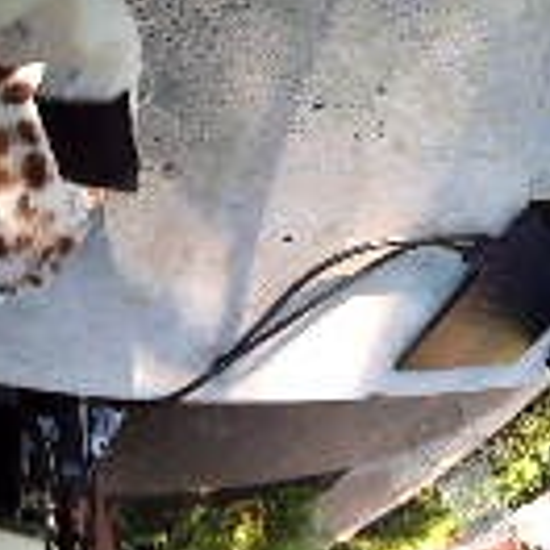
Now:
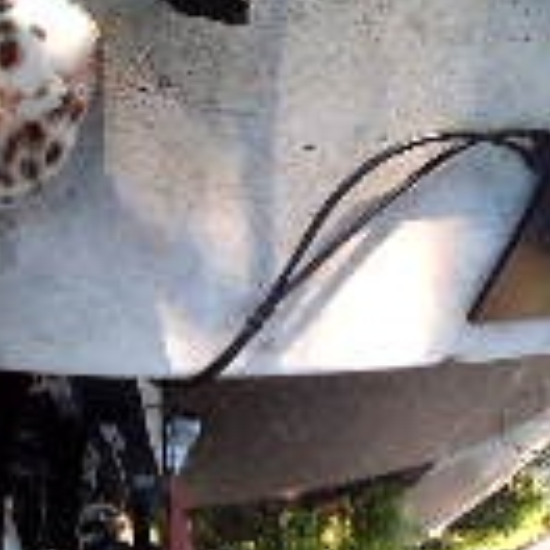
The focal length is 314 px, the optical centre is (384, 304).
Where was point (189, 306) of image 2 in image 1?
[160, 347]
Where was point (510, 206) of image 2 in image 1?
[443, 288]
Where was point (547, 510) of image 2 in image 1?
[454, 523]
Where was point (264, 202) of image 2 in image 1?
[240, 275]
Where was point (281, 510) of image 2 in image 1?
[193, 504]
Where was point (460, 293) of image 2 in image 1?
[391, 347]
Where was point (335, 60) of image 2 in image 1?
[324, 167]
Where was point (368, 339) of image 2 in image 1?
[308, 379]
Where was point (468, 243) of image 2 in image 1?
[404, 312]
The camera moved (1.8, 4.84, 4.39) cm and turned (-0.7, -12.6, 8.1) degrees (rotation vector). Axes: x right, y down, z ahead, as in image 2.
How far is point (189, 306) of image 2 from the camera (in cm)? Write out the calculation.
In image 1: (160, 347)
Lens distortion: too large to triangulate
Depth ≈ 19.0 cm
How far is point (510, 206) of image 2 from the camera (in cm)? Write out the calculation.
In image 1: (443, 288)
Lens distortion: too large to triangulate
Depth ≈ 25.6 cm
